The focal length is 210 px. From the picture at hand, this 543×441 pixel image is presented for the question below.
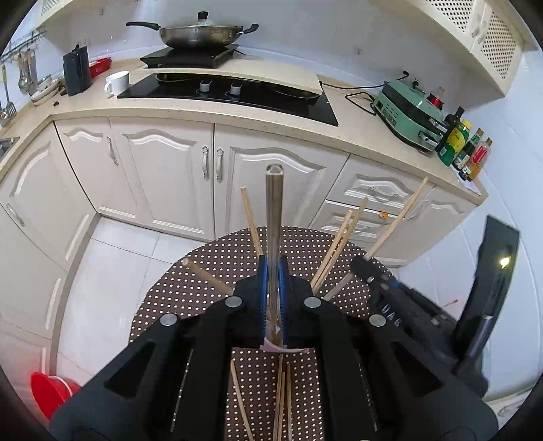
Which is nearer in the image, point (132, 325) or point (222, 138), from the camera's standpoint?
point (132, 325)

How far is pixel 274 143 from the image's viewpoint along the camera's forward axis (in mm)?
567

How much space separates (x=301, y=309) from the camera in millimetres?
78

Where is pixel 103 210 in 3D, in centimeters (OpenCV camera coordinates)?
(-96.7, 0.2, 90.7)

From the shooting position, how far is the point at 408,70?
2.368ft

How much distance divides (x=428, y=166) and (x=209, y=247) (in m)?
0.761

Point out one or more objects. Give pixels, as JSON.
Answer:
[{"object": "metal chopstick", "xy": [274, 217]}]

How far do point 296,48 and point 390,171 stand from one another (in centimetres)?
70.7

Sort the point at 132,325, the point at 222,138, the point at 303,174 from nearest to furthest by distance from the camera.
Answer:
the point at 132,325 < the point at 222,138 < the point at 303,174

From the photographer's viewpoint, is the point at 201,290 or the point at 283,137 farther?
the point at 283,137

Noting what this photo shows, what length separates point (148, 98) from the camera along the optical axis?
1.637 ft

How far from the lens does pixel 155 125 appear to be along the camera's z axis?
0.521 meters

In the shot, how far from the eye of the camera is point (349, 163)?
59.5cm

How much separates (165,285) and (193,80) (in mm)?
665

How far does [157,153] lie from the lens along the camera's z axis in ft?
2.001

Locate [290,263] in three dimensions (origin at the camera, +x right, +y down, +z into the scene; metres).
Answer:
(0.033, 0.097, 0.370)

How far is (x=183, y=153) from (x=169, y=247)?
625mm

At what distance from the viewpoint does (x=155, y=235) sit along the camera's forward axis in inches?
40.72
